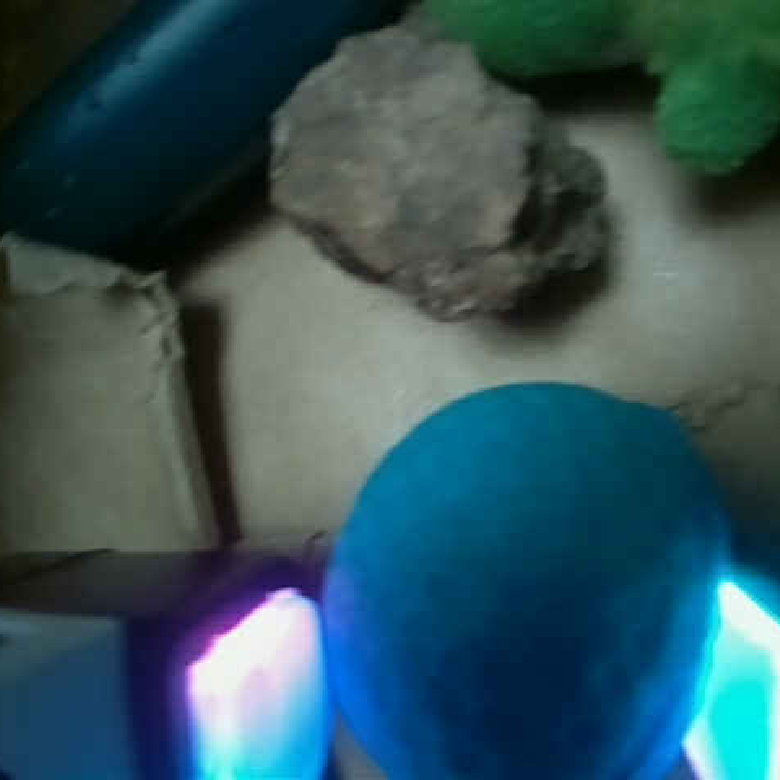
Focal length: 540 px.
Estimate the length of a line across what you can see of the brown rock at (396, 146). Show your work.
True size ≈ 3.0 cm
Endpoints: (313, 69), (541, 282)
Size in the image = √((541 - 313)² + (282 - 69)²) = 312 px
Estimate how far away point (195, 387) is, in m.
0.081
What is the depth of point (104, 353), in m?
0.079
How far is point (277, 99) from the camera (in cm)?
6.3
